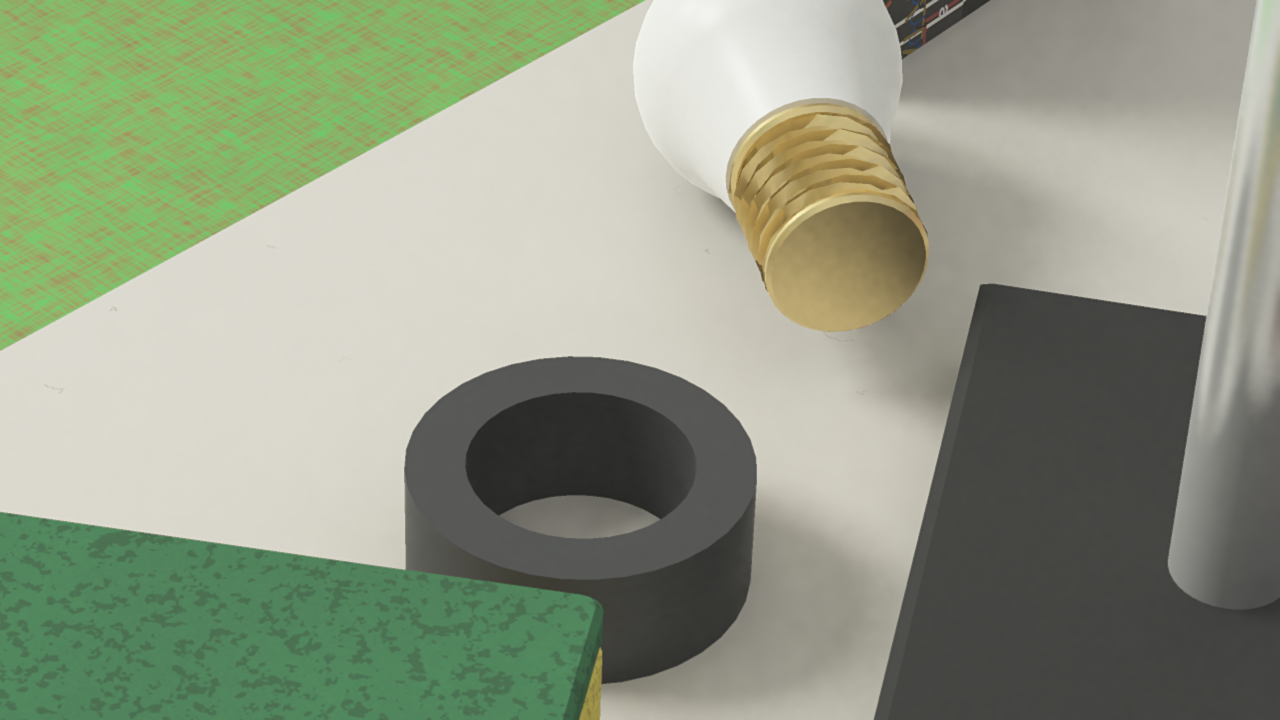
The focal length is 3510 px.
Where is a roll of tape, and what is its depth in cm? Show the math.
Pixel: (596, 453)
Opposite edges: (431, 407), (747, 591)
Size in the image = √((747 - 431)² + (591 - 407)²) = 366 px
Real size ≈ 5.1 cm
Depth = focal length · real size / size in the image = 3510 · 5.1 / 366 = 48.9 cm
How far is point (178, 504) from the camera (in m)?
0.50
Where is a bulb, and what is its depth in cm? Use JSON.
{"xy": [791, 143], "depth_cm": 52.5}
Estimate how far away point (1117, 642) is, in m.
0.46
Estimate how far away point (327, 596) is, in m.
0.43
